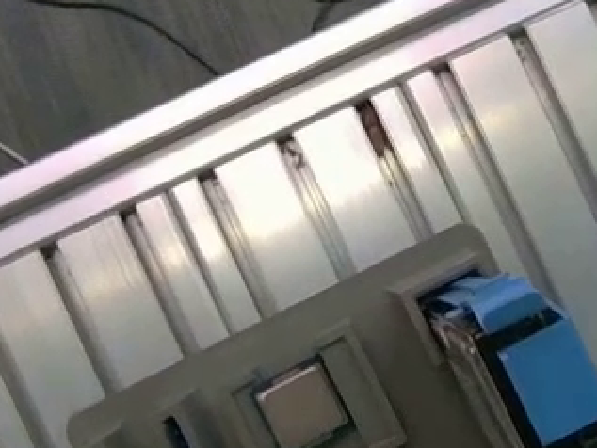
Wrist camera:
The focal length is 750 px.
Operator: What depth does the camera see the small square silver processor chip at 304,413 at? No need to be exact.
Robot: The depth is 33 cm.
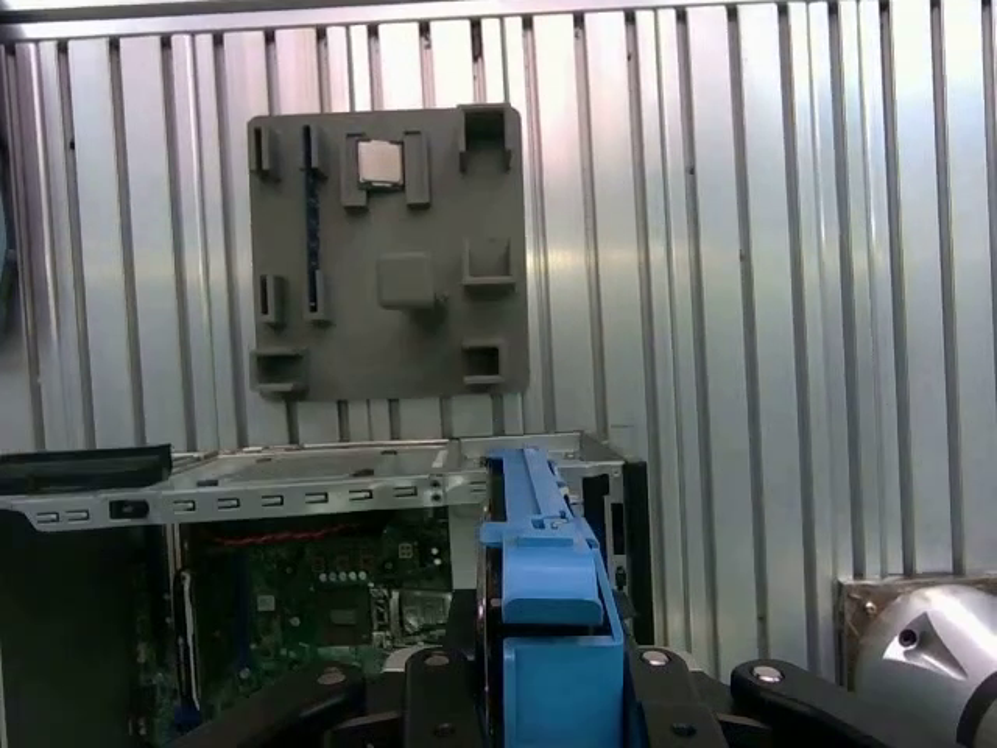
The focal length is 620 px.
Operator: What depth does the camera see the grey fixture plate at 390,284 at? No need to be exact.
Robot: The depth is 33 cm.
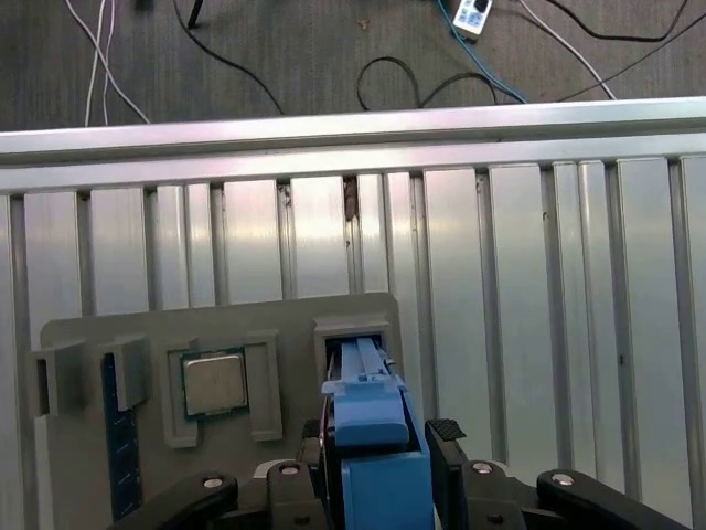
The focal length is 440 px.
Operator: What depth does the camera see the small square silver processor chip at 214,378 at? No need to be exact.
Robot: The depth is 24 cm.
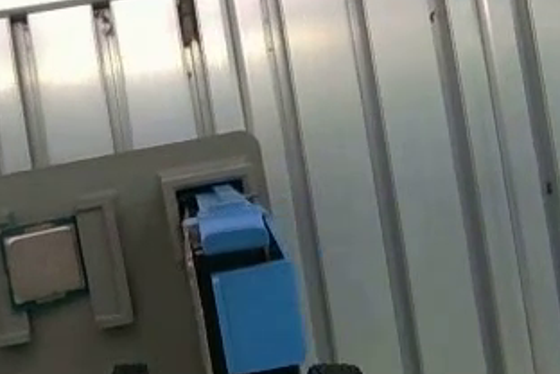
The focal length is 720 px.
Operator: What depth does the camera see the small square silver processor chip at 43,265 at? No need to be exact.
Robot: The depth is 32 cm.
